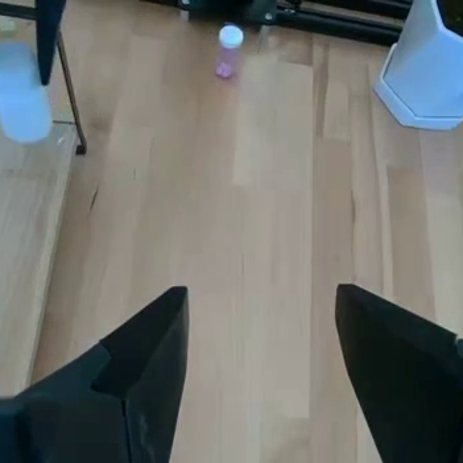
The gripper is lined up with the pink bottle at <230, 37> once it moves 3 mm left and 97 mm up.
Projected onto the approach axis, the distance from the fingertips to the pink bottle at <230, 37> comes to 425 mm.
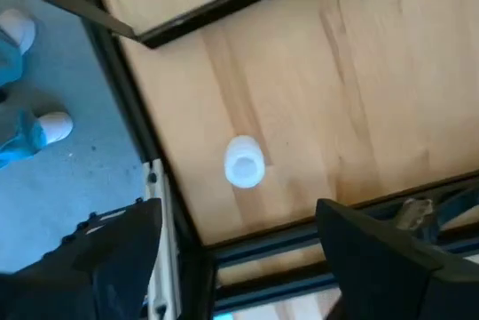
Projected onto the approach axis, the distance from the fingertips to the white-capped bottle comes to 109 mm.
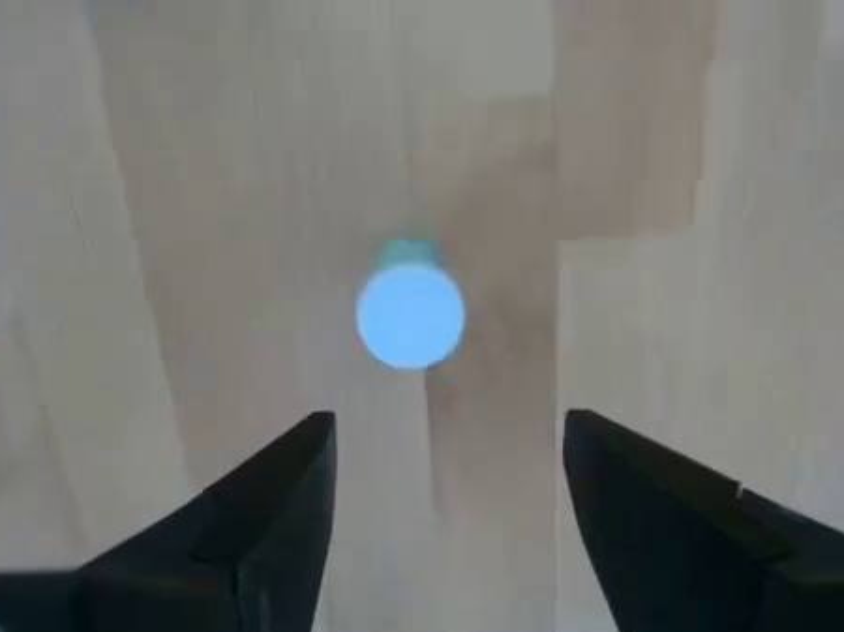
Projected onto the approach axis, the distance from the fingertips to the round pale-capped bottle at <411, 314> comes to 41 mm.
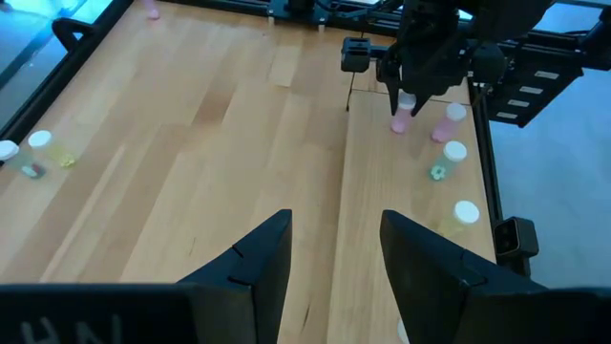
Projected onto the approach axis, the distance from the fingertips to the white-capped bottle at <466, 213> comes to 206 mm.
